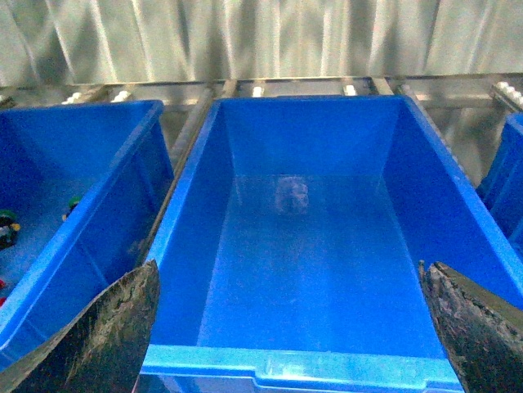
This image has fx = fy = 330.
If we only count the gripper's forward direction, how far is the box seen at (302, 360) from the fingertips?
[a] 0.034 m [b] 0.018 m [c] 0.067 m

[c] 0.067 m

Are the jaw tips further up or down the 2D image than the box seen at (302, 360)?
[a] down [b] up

[b] up

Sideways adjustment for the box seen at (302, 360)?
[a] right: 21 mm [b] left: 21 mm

[a] right: 21 mm

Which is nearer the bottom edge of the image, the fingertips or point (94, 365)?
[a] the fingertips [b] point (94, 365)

[b] point (94, 365)

